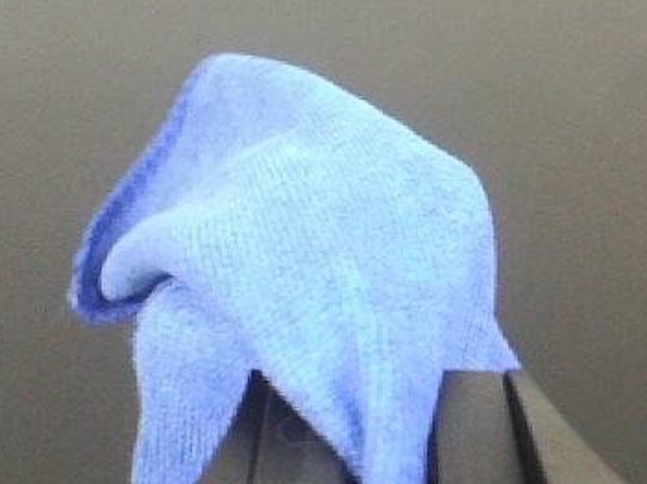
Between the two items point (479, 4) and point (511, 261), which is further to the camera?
point (479, 4)

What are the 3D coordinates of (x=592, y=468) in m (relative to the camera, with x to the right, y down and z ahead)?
(0.026, 0.022, 0.090)

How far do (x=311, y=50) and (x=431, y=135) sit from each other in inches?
3.49

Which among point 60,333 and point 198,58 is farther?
point 198,58

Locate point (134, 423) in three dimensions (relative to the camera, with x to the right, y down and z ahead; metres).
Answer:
(-0.070, 0.067, 0.351)

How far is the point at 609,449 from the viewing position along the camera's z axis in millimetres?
352

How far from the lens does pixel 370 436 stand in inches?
3.84

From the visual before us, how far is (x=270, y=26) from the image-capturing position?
1.679 ft

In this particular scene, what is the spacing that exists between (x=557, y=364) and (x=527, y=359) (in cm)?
1.2

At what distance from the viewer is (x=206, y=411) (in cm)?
13.5

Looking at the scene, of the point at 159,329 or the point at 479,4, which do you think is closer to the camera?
the point at 159,329

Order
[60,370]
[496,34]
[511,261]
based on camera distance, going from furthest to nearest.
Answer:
[496,34], [511,261], [60,370]

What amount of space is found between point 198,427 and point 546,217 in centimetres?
31.8

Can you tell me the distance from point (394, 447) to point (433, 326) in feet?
0.079

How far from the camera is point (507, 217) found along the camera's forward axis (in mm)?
425

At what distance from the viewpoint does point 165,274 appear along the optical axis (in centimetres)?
15.0

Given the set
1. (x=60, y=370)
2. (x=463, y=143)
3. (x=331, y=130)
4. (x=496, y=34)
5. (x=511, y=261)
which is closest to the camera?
(x=331, y=130)

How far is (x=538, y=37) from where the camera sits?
1.681ft

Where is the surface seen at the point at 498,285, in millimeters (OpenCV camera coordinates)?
(77, 19, 400)

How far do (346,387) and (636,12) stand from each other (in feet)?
1.607

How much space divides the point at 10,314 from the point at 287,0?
0.246 metres

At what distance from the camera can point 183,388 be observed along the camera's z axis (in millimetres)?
139

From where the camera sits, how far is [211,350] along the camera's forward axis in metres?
0.134
